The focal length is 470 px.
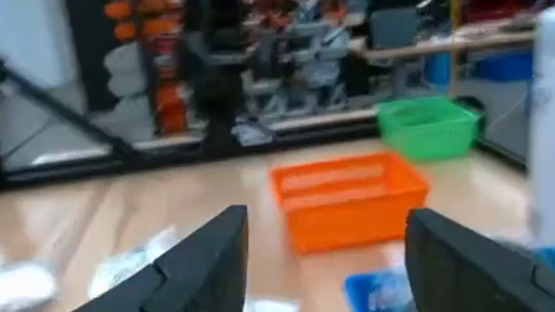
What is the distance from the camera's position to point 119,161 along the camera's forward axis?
0.755 metres

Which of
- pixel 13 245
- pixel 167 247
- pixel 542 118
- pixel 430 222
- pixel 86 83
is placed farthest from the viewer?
pixel 86 83

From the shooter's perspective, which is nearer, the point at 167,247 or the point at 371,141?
the point at 167,247

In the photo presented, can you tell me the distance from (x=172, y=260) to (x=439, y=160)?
2.113 ft

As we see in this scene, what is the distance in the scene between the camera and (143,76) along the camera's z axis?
2.706 meters

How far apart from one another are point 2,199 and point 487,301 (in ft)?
2.522

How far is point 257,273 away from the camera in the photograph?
0.441 metres

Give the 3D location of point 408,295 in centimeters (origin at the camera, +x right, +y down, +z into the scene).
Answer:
(8.5, 9.1, 30.8)

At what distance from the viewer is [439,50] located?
236.1cm

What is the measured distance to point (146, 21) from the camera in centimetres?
254.3

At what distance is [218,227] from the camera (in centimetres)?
9.2

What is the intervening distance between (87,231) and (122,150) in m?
0.209

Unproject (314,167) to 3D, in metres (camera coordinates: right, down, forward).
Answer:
(0.042, 0.013, 0.541)

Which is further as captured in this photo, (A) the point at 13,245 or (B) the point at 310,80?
(B) the point at 310,80

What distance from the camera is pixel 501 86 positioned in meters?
3.589

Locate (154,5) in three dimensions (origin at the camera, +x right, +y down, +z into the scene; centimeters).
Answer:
(-64.8, -79.8, 245.9)

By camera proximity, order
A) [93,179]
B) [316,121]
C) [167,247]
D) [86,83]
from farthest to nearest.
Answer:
1. [86,83]
2. [316,121]
3. [93,179]
4. [167,247]

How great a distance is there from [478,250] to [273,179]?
1.489 feet

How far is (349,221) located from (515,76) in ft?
12.081

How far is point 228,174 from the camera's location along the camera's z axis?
0.698 metres

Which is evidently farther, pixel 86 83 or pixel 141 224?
pixel 86 83

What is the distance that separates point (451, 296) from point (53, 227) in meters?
0.599

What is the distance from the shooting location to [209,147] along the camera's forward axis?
76.0 cm
